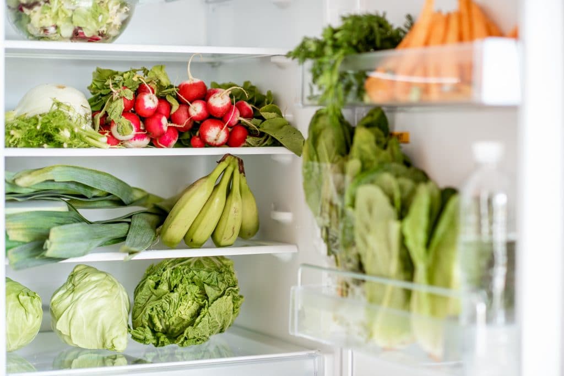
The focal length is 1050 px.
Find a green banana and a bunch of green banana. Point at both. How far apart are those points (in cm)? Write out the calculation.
Green banana: pixel (191, 205), depth ≈ 182.3 cm
Bunch of green banana: pixel (213, 209), depth ≈ 183.2 cm
Offset in the image plane ≈ 3.9 cm
Depth offset = 183.2 - 182.3 = 0.9 cm
Straight-line distance = √(offset in the image plane² + depth offset²) = √(3.9² + 0.9²) = 4.0 cm
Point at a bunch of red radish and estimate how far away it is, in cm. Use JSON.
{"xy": [183, 119], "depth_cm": 187.2}
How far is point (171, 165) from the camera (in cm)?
210.6
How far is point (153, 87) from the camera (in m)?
1.86
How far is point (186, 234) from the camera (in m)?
1.84
